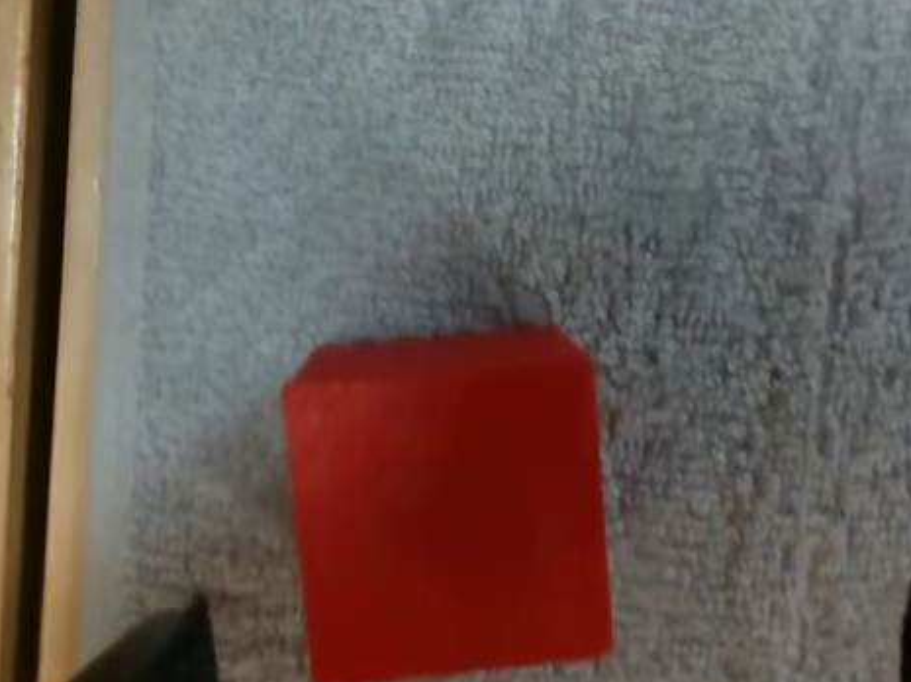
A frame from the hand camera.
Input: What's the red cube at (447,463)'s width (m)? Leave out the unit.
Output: 0.039
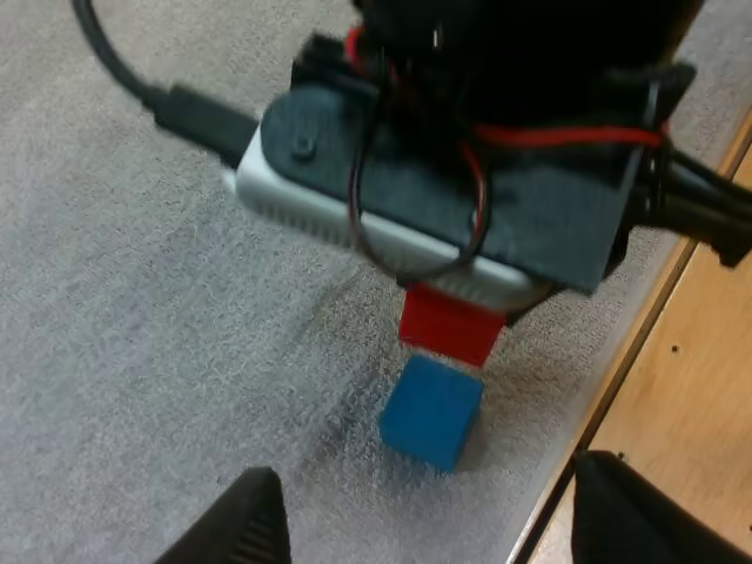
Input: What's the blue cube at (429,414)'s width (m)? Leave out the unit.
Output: 0.041
